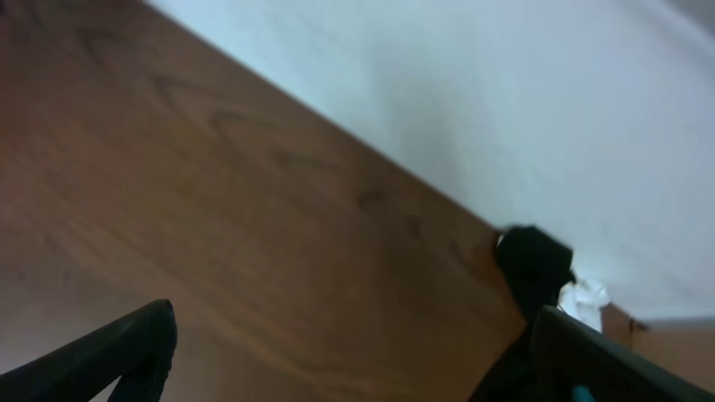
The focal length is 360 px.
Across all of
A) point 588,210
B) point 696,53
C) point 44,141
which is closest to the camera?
point 696,53

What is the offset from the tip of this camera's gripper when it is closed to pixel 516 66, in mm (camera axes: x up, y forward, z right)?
(176, 288, 173)

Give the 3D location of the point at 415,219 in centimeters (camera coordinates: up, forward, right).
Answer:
(-3.2, 57.7, 9.7)

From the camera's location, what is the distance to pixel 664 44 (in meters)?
0.316

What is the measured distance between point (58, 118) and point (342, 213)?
38.3 centimetres

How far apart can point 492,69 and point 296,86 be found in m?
0.286

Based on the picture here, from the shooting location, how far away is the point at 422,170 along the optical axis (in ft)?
1.925

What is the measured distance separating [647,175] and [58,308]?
2.217 feet

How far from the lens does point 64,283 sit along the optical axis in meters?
0.391

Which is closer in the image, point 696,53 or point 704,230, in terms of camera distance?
point 696,53

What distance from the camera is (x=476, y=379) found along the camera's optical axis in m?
0.516

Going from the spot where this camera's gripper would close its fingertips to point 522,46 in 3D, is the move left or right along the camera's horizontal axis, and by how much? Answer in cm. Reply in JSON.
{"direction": "right", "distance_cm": 17.1}

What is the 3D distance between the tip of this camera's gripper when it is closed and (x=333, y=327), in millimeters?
402

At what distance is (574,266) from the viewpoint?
0.620 m

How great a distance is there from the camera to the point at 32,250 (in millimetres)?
392

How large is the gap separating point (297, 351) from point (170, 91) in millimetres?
398

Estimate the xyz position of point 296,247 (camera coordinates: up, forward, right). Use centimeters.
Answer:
(-6.5, 49.5, -7.8)

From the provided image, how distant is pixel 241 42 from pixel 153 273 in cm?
33.9

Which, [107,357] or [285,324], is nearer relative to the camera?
[107,357]

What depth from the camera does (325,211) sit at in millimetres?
529

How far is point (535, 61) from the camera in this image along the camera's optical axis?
1.221 feet

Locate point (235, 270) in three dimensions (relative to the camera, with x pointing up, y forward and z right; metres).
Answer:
(-0.090, 0.456, -0.150)

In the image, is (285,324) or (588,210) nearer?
(285,324)

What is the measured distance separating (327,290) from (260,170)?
0.194m

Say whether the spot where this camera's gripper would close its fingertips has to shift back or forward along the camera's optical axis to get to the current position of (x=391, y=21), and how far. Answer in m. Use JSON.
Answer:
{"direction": "forward", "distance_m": 0.307}

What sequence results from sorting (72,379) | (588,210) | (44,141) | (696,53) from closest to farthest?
1. (72,379)
2. (696,53)
3. (44,141)
4. (588,210)

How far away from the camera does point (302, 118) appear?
572mm
